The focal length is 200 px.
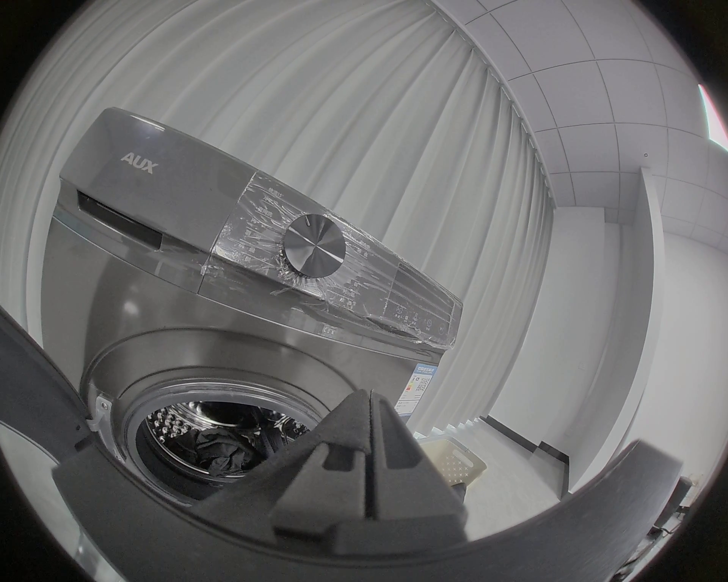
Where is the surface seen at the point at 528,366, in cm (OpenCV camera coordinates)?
(188.3, 87.0, 174.4)

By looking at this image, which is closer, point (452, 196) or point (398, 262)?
point (398, 262)

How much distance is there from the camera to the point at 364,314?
0.726 feet

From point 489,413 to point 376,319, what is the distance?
8.599 feet

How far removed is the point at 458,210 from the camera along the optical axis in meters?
0.883

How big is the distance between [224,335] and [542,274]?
115.69 inches

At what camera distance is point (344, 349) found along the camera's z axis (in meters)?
0.227

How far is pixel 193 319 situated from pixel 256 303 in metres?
0.063

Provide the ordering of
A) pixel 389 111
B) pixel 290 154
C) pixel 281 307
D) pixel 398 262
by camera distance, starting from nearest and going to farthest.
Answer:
pixel 281 307
pixel 398 262
pixel 290 154
pixel 389 111

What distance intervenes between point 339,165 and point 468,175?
0.715 metres

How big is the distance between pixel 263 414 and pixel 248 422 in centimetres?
6.1

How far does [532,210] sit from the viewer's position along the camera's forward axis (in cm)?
143.7

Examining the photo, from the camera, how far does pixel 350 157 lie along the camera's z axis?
623 mm

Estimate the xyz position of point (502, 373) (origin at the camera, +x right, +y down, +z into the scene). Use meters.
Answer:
(1.500, 0.901, 1.752)

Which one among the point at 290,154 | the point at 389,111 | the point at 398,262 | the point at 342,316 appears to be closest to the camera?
the point at 342,316

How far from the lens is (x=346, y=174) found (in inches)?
24.87

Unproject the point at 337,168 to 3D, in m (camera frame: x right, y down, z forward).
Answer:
(-0.088, -0.424, 0.614)

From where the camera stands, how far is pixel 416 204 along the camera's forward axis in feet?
2.492

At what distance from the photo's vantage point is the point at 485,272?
43.23 inches

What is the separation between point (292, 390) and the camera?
21.9cm

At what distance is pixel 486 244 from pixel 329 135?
1.019 metres

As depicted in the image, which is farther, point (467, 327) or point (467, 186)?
point (467, 327)

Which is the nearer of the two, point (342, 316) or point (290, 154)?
point (342, 316)
